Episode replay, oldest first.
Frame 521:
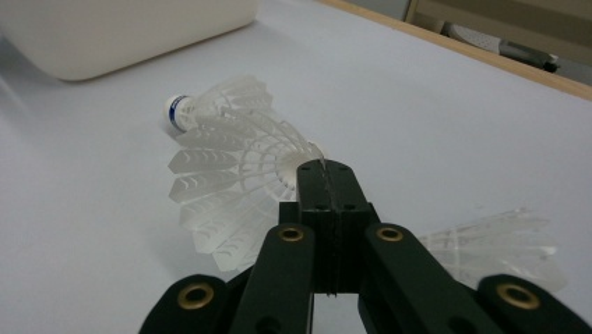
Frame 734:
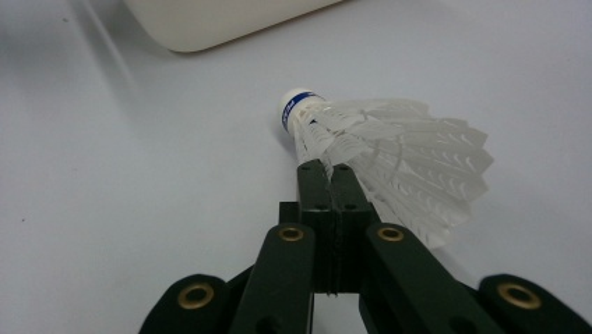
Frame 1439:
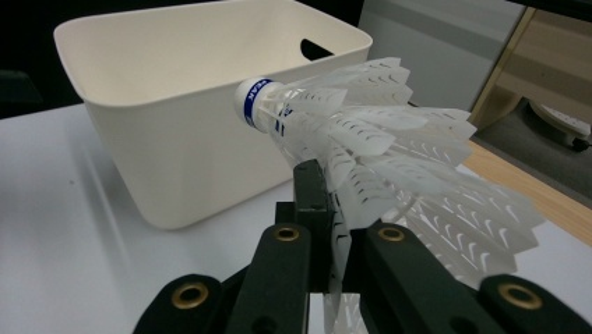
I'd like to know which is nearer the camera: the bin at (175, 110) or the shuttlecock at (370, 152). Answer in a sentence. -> Of the bin at (175, 110) and the shuttlecock at (370, 152), the lower depth value goes to the shuttlecock.
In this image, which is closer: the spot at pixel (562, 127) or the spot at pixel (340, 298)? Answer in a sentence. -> The spot at pixel (562, 127) and the spot at pixel (340, 298) differ in depth, and the closer of them is the spot at pixel (340, 298).
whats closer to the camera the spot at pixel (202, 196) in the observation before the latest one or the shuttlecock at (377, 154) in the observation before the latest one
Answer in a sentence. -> When the spot at pixel (202, 196) in the observation before the latest one and the shuttlecock at (377, 154) in the observation before the latest one are compared by distance to the camera, the closer is the shuttlecock at (377, 154) in the observation before the latest one.
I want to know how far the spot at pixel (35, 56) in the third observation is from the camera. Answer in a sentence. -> The depth at the spot at pixel (35, 56) in the third observation is 91.9 cm.
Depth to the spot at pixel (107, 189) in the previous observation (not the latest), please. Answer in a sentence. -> By my estimate, the spot at pixel (107, 189) in the previous observation (not the latest) is 15.7 cm from the camera.
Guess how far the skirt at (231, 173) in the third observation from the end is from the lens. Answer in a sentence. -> Seen from the camera, the skirt at (231, 173) in the third observation from the end lies at a depth of 15.0 cm.
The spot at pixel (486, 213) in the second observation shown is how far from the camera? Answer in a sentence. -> The z-distance from the camera to the spot at pixel (486, 213) in the second observation shown is 14.3 cm.
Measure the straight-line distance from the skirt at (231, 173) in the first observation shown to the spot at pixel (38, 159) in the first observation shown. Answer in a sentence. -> In the real scene, the skirt at (231, 173) in the first observation shown and the spot at pixel (38, 159) in the first observation shown are separated by 15.2 cm, point to point.
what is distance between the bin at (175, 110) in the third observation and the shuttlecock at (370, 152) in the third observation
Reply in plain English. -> Straight-line distance, the bin at (175, 110) in the third observation to the shuttlecock at (370, 152) in the third observation: 14.2 cm.
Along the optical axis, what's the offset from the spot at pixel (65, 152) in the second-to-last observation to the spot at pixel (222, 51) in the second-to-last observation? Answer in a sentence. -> The range offset of the spot at pixel (222, 51) in the second-to-last observation beyond the spot at pixel (65, 152) in the second-to-last observation is 5.9 cm.
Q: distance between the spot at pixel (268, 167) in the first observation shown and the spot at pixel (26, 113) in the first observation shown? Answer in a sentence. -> From the spot at pixel (268, 167) in the first observation shown to the spot at pixel (26, 113) in the first observation shown it is 21.8 cm.
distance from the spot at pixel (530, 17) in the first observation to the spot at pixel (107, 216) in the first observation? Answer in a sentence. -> The Euclidean distance from the spot at pixel (530, 17) in the first observation to the spot at pixel (107, 216) in the first observation measures 145.0 cm.
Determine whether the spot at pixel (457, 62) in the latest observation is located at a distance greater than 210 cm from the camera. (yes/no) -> no
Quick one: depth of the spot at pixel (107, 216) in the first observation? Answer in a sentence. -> Looking through the camera, the spot at pixel (107, 216) in the first observation is about 17.7 cm away.
